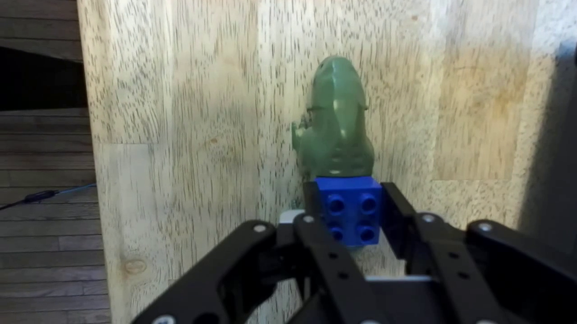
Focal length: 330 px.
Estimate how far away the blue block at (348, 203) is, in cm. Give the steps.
Actual span ≈ 3.4 cm
Edges: (348, 177), (349, 245)
Span in the image = √((349 - 348)² + (245 - 177)²) = 68 px
Distance = focal length × actual span / span in the image = 330 × 3.4 / 68 = 16.5 cm
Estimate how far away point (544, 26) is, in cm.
23.5
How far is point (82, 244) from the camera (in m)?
1.14
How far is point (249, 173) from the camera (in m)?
0.23
